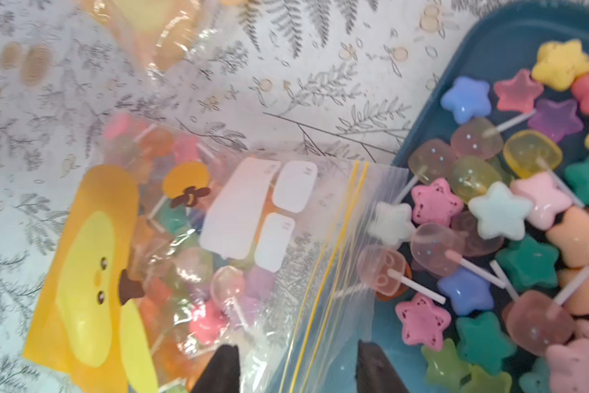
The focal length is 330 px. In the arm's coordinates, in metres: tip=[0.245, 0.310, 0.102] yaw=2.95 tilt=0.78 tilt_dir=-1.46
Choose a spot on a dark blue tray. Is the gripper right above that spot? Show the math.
Dark blue tray: pixel (503, 41)
Spot straight below the gripper: (345, 325)
Gap right in the picture ≈ 0.093 m
Gap up in the picture ≈ 0.140 m
Picture right, in the arm's axes = (cos(yaw), sin(yaw)) = (cos(2.95), sin(2.95)) = (-0.982, 0.190)
Picture up, in the arm's axes = (-sin(yaw), cos(yaw)) = (-0.190, -0.982)
Move = gap right × picture right + gap up × picture up = 0.093 × (-0.982, 0.190) + 0.140 × (-0.190, -0.982) = (-0.118, -0.120) m
New position = tip + move = (0.245, 0.310) + (-0.118, -0.120) = (0.127, 0.190) m
Length of the move = √((-0.118)² + (-0.120)²) = 0.168 m
Lined up (within 0.02 m)? 0.168 ≥ 0.02, so no
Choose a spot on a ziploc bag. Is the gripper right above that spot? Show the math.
Ziploc bag: pixel (210, 244)
Spot straight below the gripper: (345, 325)
Gap right in the picture ≈ -0.068 m
Gap up in the picture ≈ 0.039 m
Picture right, in the arm's axes = (cos(yaw), sin(yaw)) = (cos(2.95), sin(2.95)) = (-0.982, 0.190)
Picture up, in the arm's axes = (-sin(yaw), cos(yaw)) = (-0.190, -0.982)
Move = gap right × picture right + gap up × picture up = -0.068 × (-0.982, 0.190) + 0.039 × (-0.190, -0.982) = (0.059, -0.051) m
New position = tip + move = (0.245, 0.310) + (0.059, -0.051) = (0.304, 0.259) m
Length of the move = √(0.059² + (-0.051)²) = 0.078 m
Lined up (within 0.02 m)? 0.078 ≥ 0.02, so no
